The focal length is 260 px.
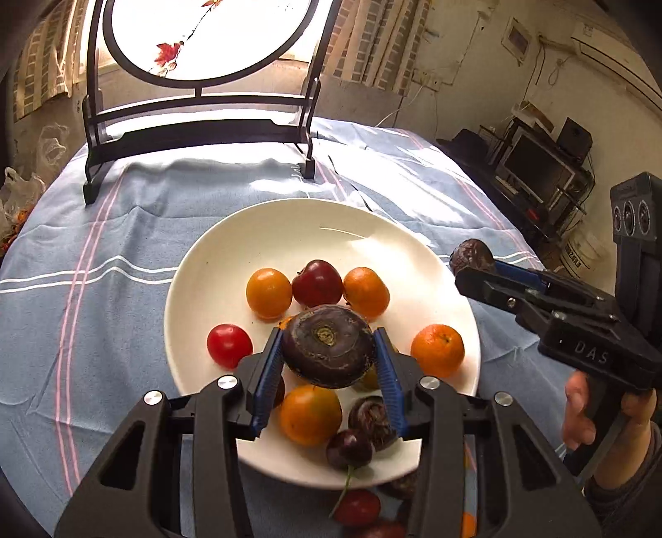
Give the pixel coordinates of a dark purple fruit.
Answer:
[329, 346]

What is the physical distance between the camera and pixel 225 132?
32.2 cm

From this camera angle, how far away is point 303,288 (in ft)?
0.609

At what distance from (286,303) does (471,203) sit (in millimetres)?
466

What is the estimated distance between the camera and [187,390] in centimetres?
11.9

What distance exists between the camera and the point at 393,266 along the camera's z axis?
0.262 metres

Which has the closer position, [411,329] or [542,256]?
[411,329]

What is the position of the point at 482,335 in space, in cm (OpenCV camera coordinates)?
(16.6, 6.9, 23.3)

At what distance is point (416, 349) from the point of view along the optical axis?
181mm

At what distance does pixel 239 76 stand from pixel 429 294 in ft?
1.240

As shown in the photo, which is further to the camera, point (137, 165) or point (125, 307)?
point (137, 165)

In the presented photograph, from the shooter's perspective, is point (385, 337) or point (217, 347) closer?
point (385, 337)

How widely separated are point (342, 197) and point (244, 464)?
0.325m

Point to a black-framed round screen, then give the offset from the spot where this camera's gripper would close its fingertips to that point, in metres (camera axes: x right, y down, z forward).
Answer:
(199, 124), offset (-0.190, -0.252, 0.164)

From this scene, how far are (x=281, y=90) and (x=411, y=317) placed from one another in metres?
1.030

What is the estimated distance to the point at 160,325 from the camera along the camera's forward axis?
167 mm

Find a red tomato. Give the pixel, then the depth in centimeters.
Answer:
[229,346], 14.6 centimeters

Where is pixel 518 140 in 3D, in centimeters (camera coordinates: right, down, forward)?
(115.5, -79.6, 106.8)

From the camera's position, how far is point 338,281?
7.61 inches

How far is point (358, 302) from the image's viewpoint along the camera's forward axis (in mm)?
192

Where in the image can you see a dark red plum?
(317, 282)

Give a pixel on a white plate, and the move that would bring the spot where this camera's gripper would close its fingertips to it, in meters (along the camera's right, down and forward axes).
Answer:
(257, 232), offset (-0.066, -0.072, 0.100)
